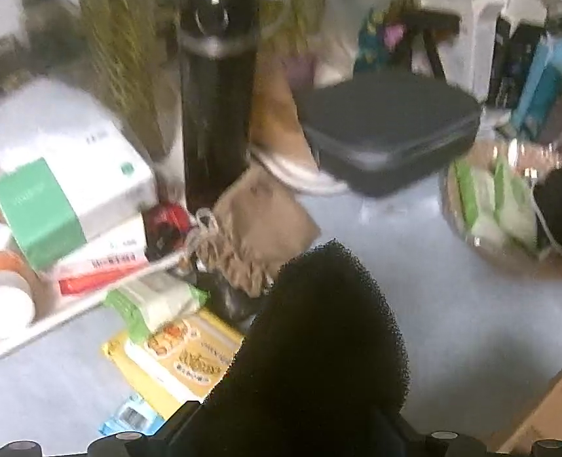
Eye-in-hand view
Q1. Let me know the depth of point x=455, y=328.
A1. 0.426 m

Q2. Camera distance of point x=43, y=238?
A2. 0.370 m

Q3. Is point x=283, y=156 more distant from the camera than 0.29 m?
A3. yes

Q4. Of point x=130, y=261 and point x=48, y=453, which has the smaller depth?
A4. point x=48, y=453

